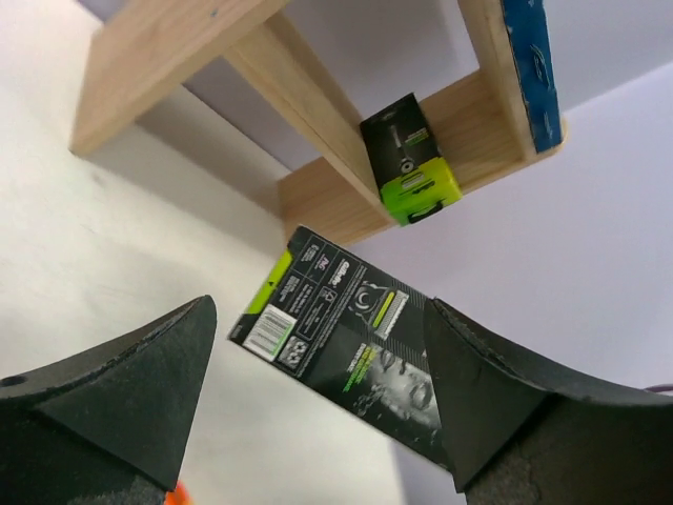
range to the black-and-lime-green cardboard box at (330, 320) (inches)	11
